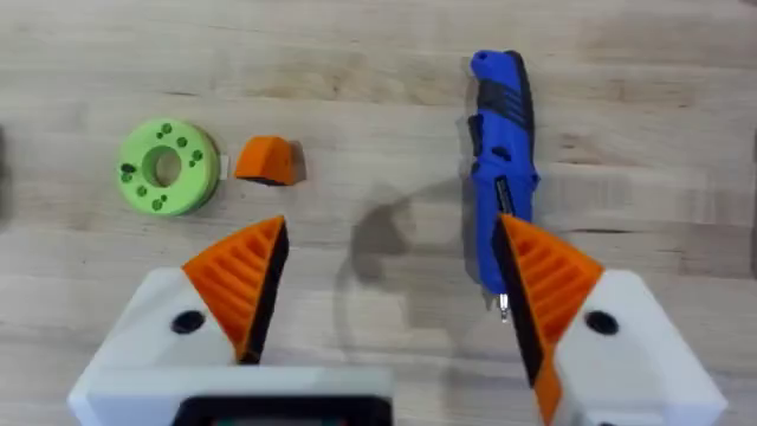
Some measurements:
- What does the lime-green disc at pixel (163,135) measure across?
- Around 0.089 metres
